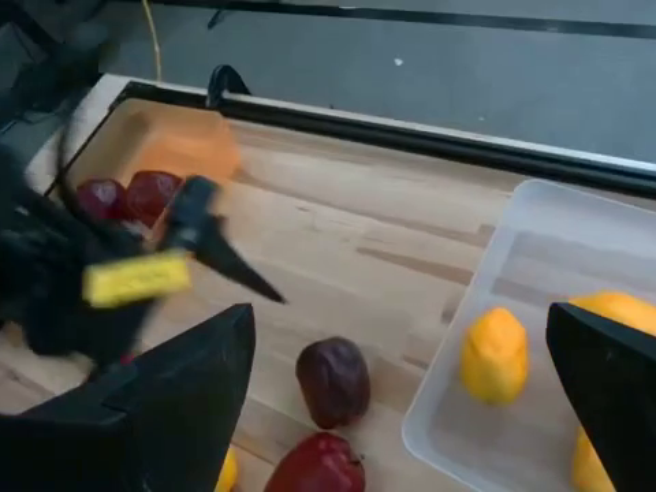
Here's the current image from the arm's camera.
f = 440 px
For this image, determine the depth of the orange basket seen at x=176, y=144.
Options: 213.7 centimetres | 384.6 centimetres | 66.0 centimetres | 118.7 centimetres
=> 66.0 centimetres
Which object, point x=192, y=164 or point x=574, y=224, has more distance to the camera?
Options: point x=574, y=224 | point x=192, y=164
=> point x=192, y=164
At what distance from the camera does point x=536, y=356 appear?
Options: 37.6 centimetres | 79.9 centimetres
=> 37.6 centimetres
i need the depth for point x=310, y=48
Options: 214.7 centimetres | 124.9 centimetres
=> 214.7 centimetres
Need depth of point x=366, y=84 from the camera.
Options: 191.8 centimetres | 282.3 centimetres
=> 191.8 centimetres
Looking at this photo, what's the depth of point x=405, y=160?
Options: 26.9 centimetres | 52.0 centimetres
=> 52.0 centimetres
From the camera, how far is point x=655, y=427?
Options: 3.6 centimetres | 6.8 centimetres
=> 6.8 centimetres
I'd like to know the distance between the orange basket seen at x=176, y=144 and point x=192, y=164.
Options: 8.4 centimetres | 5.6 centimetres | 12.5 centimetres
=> 5.6 centimetres
